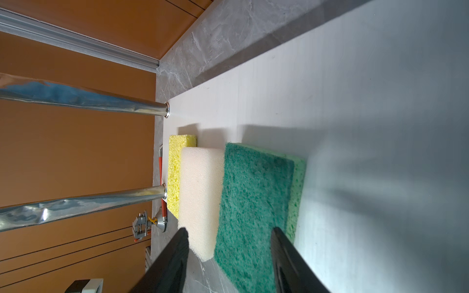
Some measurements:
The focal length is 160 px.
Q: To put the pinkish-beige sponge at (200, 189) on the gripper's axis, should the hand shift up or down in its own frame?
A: down
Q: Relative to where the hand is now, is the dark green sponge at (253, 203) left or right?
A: right
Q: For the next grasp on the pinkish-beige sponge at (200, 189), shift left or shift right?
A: left
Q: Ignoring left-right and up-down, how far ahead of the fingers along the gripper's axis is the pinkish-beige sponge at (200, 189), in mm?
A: 82 mm
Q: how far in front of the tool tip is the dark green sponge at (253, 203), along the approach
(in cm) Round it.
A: 3 cm
